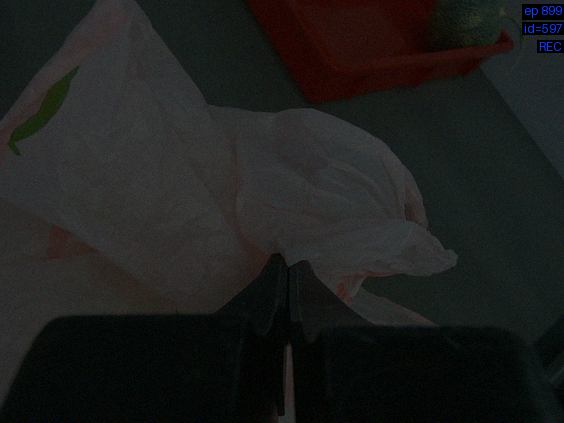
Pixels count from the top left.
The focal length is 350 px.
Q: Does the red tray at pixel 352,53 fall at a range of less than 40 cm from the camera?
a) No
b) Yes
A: a)
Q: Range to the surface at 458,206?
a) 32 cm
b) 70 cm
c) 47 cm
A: c)
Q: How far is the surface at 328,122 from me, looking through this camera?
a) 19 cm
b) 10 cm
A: a)
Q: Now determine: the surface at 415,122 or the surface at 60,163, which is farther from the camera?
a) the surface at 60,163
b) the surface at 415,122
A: b)
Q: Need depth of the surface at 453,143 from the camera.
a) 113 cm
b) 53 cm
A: b)
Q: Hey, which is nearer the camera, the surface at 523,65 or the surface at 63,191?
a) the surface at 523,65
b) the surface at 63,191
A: b)
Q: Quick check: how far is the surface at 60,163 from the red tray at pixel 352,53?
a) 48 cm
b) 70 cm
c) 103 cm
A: a)
